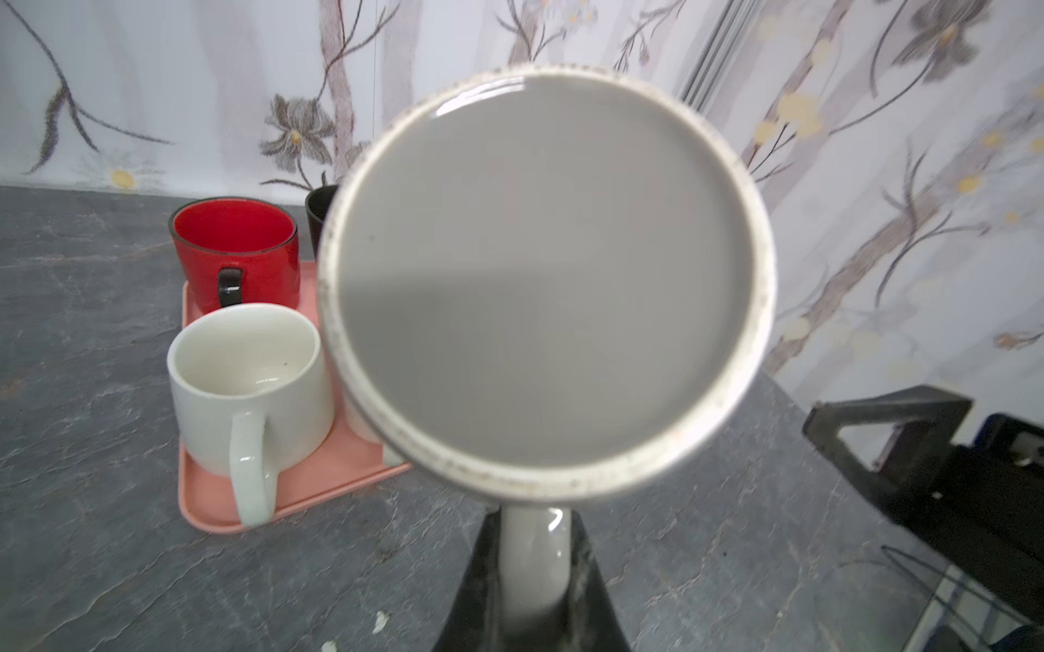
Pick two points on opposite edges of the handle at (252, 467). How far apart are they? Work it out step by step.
True span: about 6.6 cm
Edges: (242, 412), (263, 523)
Apparent span = sqrt((263 - 242)^2 + (523 - 412)^2) = 113 px
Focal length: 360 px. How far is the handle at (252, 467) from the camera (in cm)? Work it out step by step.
Depth = focal length * true span / apparent span = 360 * 6.6 / 113 = 21.0 cm
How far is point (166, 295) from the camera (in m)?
0.351
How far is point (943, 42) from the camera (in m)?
0.475
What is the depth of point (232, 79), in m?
0.444
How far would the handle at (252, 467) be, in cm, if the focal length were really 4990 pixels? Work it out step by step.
Depth = focal length * true span / apparent span = 4990 * 6.6 / 113 = 291.5 cm
